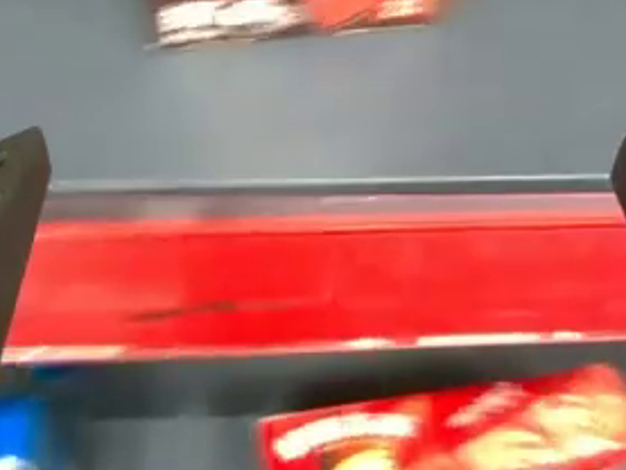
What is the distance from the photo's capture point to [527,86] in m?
0.231

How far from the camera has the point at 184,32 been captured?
222 millimetres

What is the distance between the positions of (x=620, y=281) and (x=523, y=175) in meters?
0.044

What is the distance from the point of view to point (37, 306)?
0.682ft

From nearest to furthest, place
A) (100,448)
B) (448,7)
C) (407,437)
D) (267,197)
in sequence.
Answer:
(267,197)
(448,7)
(407,437)
(100,448)

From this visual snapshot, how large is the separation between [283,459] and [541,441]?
166 millimetres

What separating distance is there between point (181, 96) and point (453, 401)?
34.2 centimetres

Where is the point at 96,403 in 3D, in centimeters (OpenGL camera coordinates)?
(-17.3, -13.3, -59.2)

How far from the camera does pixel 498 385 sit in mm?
506

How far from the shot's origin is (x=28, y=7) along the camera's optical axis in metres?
0.236

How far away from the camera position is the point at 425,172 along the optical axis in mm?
211

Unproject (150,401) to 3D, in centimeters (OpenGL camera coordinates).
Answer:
(-13.0, -13.2, -59.6)

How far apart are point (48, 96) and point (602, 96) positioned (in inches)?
6.73

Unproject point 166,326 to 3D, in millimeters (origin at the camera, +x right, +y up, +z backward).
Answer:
(-43, -26, -215)

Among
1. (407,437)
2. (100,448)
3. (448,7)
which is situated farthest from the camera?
(100,448)

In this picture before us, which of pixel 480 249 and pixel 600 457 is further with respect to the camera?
pixel 600 457

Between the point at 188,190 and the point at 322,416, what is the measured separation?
0.318 meters

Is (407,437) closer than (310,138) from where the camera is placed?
No

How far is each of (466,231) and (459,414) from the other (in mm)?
310

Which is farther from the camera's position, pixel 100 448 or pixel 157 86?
pixel 100 448

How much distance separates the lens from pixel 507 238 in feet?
0.703

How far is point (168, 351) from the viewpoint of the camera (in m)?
0.219

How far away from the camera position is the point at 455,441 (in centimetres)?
48.6
